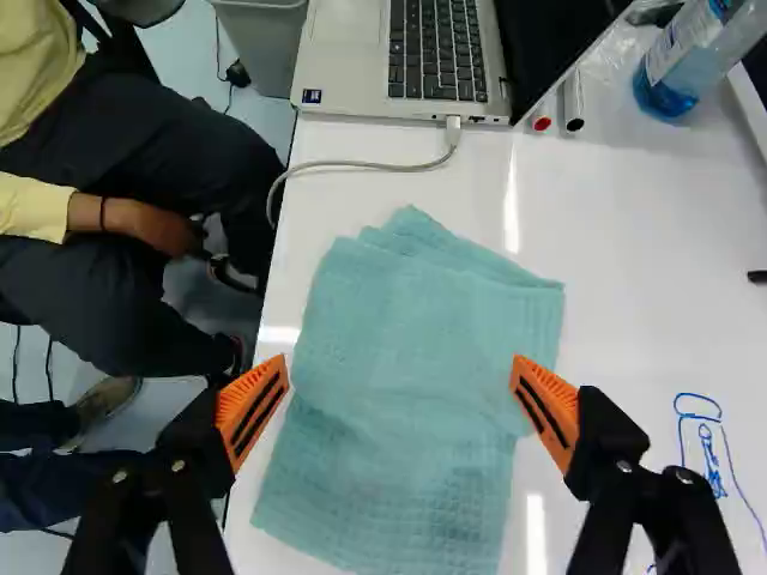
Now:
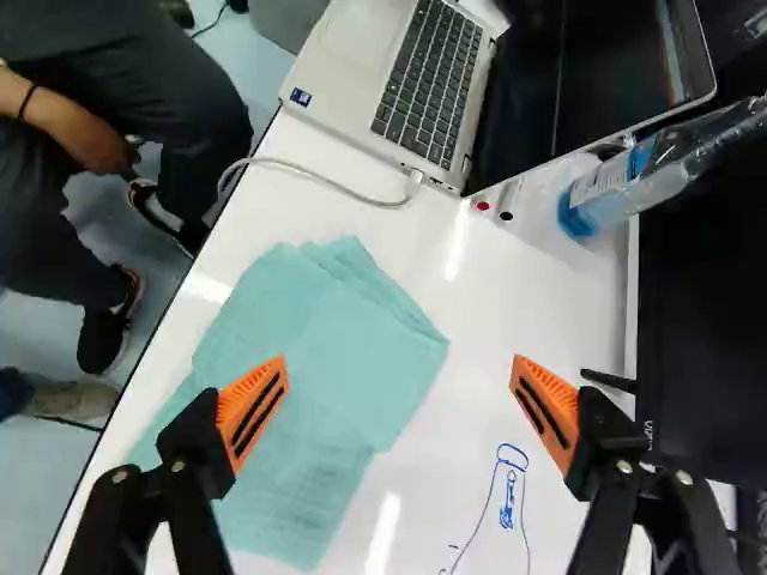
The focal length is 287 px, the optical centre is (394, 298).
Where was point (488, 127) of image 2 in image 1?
[515, 39]
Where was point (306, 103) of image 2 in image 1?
[318, 99]
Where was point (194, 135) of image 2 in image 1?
[239, 192]
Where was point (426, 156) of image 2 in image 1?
[456, 97]
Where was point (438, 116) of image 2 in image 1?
[454, 54]
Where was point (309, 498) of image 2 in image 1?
[459, 506]
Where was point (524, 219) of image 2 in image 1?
[598, 121]
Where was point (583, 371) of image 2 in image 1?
[750, 275]
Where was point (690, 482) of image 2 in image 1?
on the gripper
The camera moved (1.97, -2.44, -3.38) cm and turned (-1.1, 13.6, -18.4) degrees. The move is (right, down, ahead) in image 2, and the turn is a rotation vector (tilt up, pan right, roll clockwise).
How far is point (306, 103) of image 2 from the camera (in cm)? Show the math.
Same point in image 1: (318, 99)
Lens distortion: small
Corrected for the turn = (318, 99) rotated by (1.1, -13.6, 18.4) degrees = (315, 50)
Shift in y = 50 − 103 = -53 px
Pixels from centre = 50 − 298 = -248 px
Depth = (focal length × move down − pixels from centre × move ahead) / shift = (287 × (-2.44) − (-248) × (-3.38)) / (-53) = (-700.28 − 838.24) / (-53) = -1538.52 / (-53) = 29.0 cm
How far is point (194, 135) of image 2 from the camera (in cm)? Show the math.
Same point in image 1: (239, 192)
Lens distortion: small
Corrected for the turn = (239, 192) rotated by (1.1, -13.6, 18.4) degrees = (189, 105)
Shift in y = 105 − 135 = -30 px
Pixels from centre = 105 − 298 = -193 px
Depth = (focal length × move down − pixels from centre × move ahead) / shift = (287 × (-2.44) − (-193) × (-3.38)) / (-30) = (-700.28 − 652.34) / (-30) = -1352.62 / (-30) = 45.1 cm
